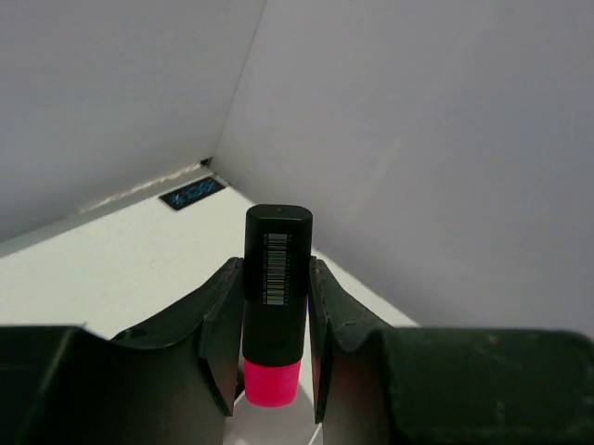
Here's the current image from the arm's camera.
From the end effector fingertips to the pink-black marker at (277, 236) it is 2.3 centimeters.
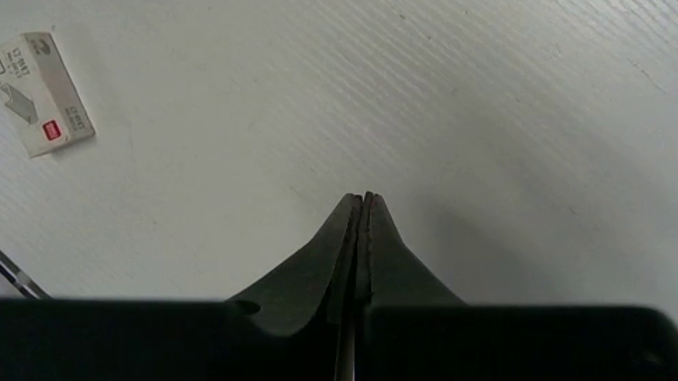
From the end effector fingertips to the small labelled white box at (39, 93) it is 19.7 centimeters.
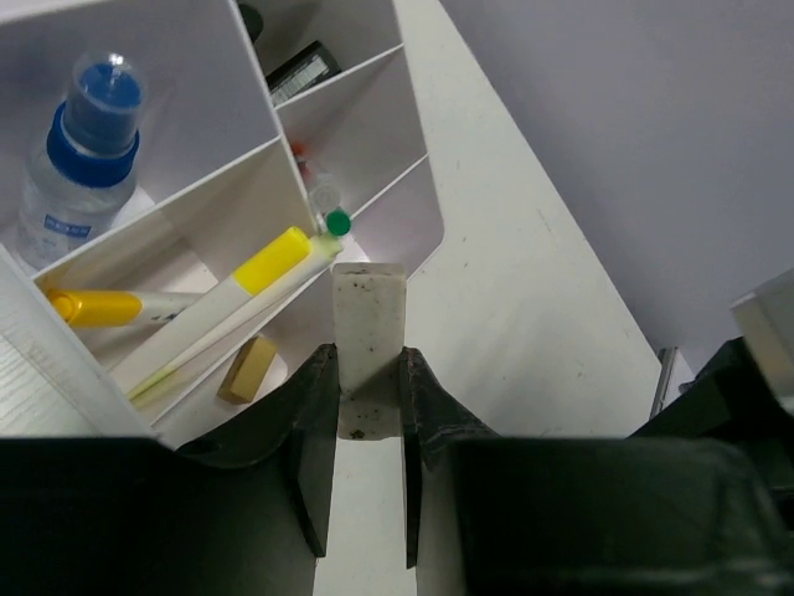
From the end effector fingertips to the white eraser block at (369, 317) it is 2.1 centimeters.
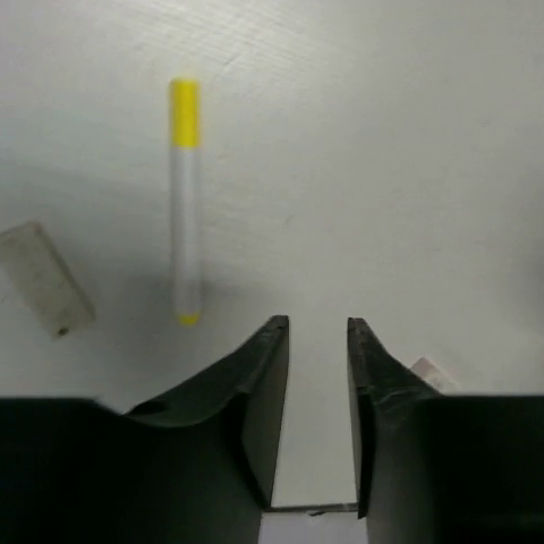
From the end effector fingertips to the grey eraser at (42, 278) it is 14.0 centimeters.
